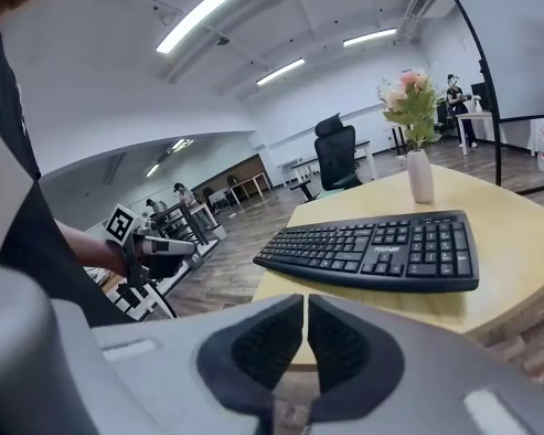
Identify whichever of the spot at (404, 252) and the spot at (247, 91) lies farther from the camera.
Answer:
spot at (247, 91)
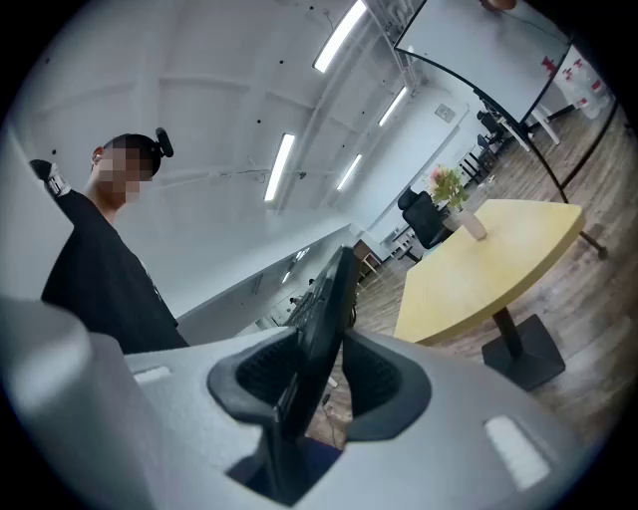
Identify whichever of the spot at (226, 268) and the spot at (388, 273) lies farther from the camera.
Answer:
spot at (388, 273)
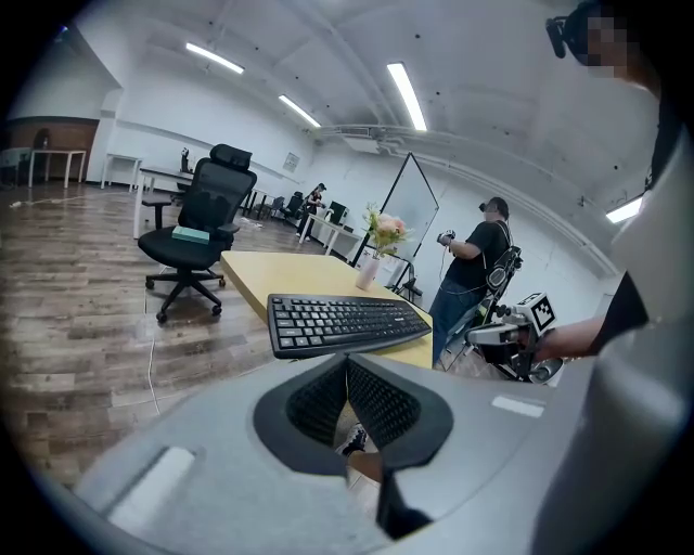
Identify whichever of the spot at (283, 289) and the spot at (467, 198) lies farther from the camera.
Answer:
spot at (467, 198)
